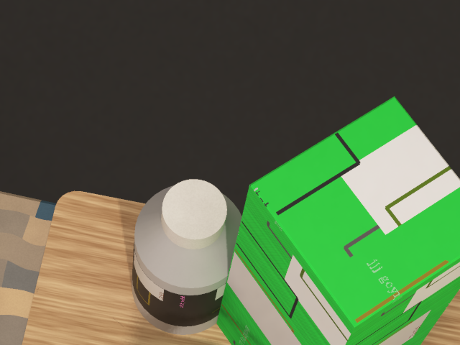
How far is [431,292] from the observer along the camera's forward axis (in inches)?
24.19

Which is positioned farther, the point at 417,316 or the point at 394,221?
the point at 417,316

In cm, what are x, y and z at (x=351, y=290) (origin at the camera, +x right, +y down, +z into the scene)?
(4.8, 4.6, 57.3)

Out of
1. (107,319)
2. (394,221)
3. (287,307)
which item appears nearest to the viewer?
(394,221)

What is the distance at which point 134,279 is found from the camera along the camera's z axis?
734 millimetres

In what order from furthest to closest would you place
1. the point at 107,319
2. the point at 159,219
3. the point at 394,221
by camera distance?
the point at 107,319 → the point at 159,219 → the point at 394,221

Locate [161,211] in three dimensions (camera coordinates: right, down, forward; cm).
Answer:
(-3.2, 1.8, 68.3)

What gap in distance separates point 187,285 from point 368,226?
132 mm

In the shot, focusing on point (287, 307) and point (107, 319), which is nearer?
point (287, 307)

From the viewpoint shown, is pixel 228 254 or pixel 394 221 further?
pixel 228 254

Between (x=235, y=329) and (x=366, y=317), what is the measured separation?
0.173m

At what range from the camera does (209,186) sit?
0.673 m

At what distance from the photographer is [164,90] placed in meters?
1.559

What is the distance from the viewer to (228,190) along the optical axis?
151.9 centimetres

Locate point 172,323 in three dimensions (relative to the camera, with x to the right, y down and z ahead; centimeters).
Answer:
(-2.9, 7.7, 74.1)

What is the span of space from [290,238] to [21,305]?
8.93 inches

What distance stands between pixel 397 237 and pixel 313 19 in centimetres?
104.4

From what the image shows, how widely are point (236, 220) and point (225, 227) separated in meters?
0.015

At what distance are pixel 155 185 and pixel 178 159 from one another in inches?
1.52

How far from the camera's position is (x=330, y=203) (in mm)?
587

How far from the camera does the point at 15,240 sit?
2.533ft

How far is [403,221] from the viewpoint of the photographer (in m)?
0.586

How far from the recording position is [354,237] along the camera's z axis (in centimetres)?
58.2
